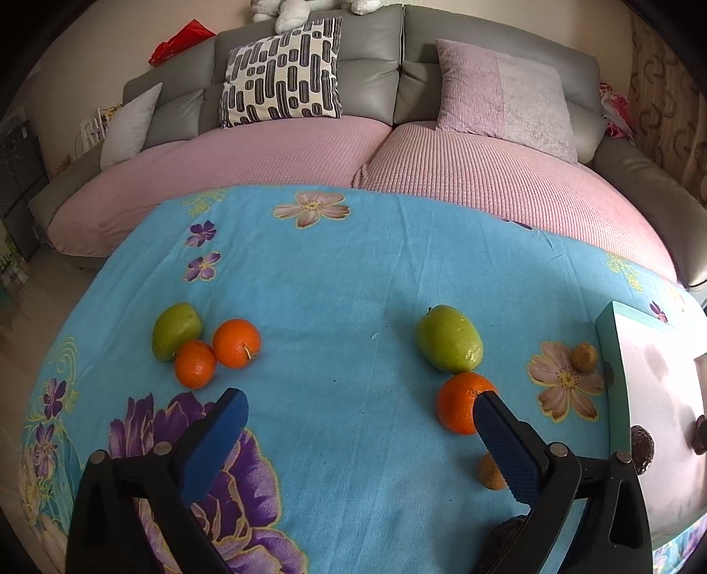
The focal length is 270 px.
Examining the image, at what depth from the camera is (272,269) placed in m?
0.239

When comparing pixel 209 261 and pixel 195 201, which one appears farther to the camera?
pixel 195 201

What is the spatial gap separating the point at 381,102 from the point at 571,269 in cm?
77.1

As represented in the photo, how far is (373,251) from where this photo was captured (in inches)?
9.91

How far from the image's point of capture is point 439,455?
143 mm

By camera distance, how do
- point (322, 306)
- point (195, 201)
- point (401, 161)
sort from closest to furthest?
point (322, 306), point (195, 201), point (401, 161)

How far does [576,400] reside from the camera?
0.511 feet

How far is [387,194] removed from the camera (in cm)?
31.9

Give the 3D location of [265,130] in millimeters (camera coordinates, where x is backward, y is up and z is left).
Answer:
(-545, 458, 235)

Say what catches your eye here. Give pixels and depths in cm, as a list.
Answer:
- green fruit (449, 338): 16.3 cm
- orange (460, 406): 13.9 cm
- blue flowered cloth (336, 283): 22.8 cm

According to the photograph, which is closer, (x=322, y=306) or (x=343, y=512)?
(x=343, y=512)

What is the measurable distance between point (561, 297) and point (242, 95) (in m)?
0.887

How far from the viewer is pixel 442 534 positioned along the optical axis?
0.363 feet

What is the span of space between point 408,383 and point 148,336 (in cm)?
22.6

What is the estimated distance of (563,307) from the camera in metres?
0.210

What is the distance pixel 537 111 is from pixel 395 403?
763 mm

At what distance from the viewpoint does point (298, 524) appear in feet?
0.382

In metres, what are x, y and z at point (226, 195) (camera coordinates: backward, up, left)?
(-0.325, 0.163, 0.186)
